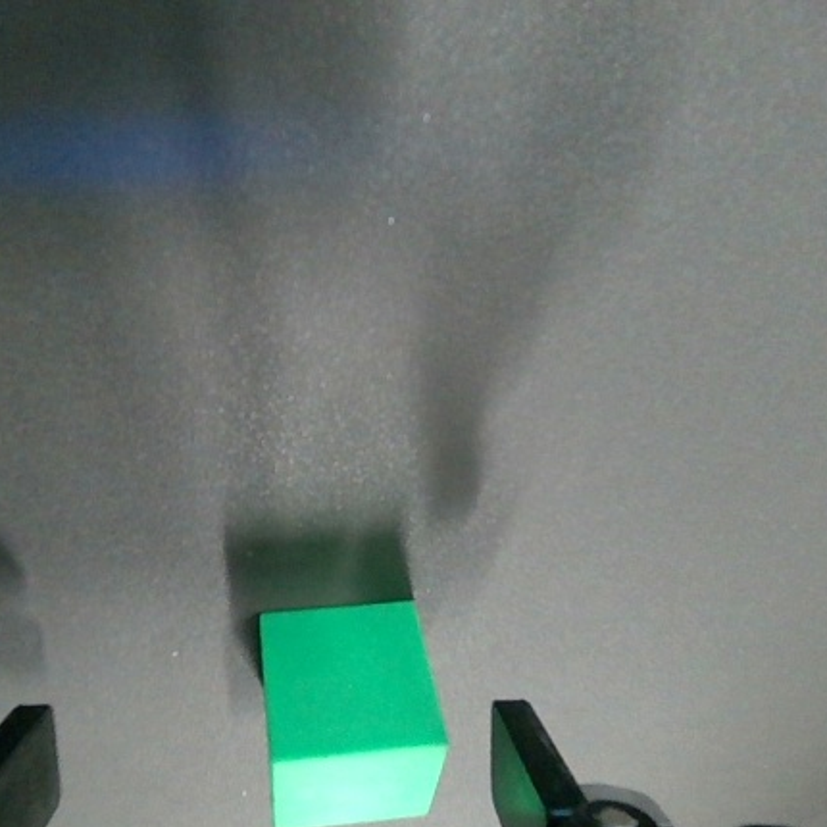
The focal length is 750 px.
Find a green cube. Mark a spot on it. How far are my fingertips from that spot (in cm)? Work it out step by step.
Where the fingertips would meet: at (276, 751), depth ≈ 16.4 cm
Green cube: at (352, 710), depth ≈ 14.8 cm
Forward = object depth - fingertip depth = 14.8 - 16.4 = -1.6 cm
Right of the fingertips ≈ 1.6 cm
Down from the fingertips ≈ -1.4 cm
Total distance = sqrt(forward^2 + right^2 + down^2) = sqrt((-1.6)^2 + 1.6^2 + (-1.4)^2) = 2.7 cm
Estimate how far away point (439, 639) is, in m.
0.177
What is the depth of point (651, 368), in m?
0.125
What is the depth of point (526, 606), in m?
0.172
